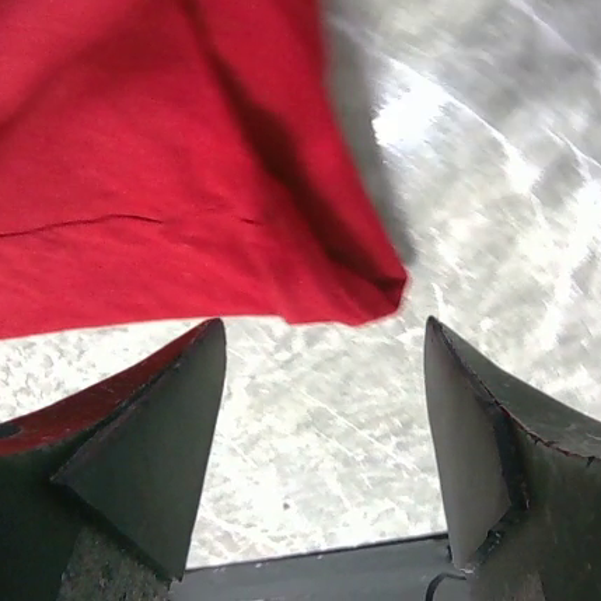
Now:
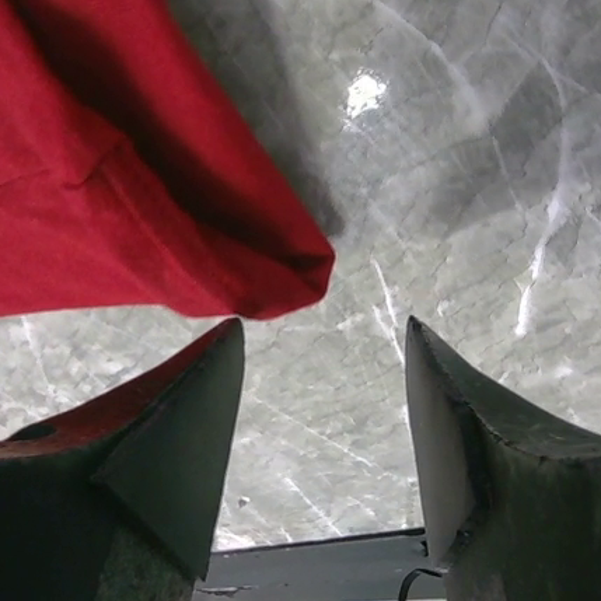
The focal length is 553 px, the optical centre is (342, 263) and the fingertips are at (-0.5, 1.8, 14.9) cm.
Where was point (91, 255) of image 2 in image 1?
[220, 274]
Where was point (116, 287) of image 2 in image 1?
[230, 301]
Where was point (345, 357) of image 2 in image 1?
[401, 365]
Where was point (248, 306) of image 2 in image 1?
[349, 316]
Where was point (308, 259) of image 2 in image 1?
[390, 281]
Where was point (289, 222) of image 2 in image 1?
[378, 252]
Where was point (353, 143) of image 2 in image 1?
[430, 195]
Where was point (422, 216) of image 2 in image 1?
[476, 251]
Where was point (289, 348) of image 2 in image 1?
[355, 356]
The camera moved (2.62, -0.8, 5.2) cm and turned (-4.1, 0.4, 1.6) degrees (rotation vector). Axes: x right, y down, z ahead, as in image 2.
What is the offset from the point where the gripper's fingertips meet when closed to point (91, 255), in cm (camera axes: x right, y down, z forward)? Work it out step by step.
Same point in image 1: (220, 274)
Lens distortion: small
Without the rotation = (220, 274) rotated by (4.1, -0.4, -1.6) degrees = (216, 238)
Shift in x = 216 - 91 = 125 px
Pixels from centre = 216 - 342 = -126 px
Depth = (focal length × move right - pixels from centre × move ahead) / shift = (553 × 2.62 - (-126) × 5.2) / 125 = (1448.86 - (-655.2)) / 125 = 2104.06 / 125 = 16.8 cm
Right of the camera = (x - centre x) × depth / focal length = (91 - 342) × 16.8 / 553 = -7.6 cm
Down from the camera = (y - centre y) × depth / focal length = (255 - 263) × 16.8 / 553 = -0.2 cm
From the fingertips = (right, down, depth) - fingertips = (-7.6, -0.2, 16.8) - (-0.5, 1.8, 14.9) = (-7.1, -2.0, 1.9) cm
Is that point where the fingertips would close? no
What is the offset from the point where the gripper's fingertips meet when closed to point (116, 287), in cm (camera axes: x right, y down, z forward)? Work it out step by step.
Same point in image 1: (230, 301)
Lens distortion: small
Without the rotation = (230, 301) rotated by (4.1, -0.4, -1.6) degrees = (227, 265)
Shift in x = 227 - 116 = 111 px
Pixels from centre = 227 - 342 = -115 px
Depth = (focal length × move right - pixels from centre × move ahead) / shift = (553 × 2.62 - (-115) × 5.2) / 111 = (1448.86 - (-598)) / 111 = 2046.86 / 111 = 18.4 cm
Right of the camera = (x - centre x) × depth / focal length = (116 - 342) × 18.4 / 553 = -7.5 cm
Down from the camera = (y - centre y) × depth / focal length = (287 - 263) × 18.4 / 553 = 0.8 cm
From the fingertips = (right, down, depth) - fingertips = (-7.5, 0.8, 18.4) - (-0.5, 1.8, 14.9) = (-7.0, -1.0, 3.5) cm
Is that point where the fingertips would close? no
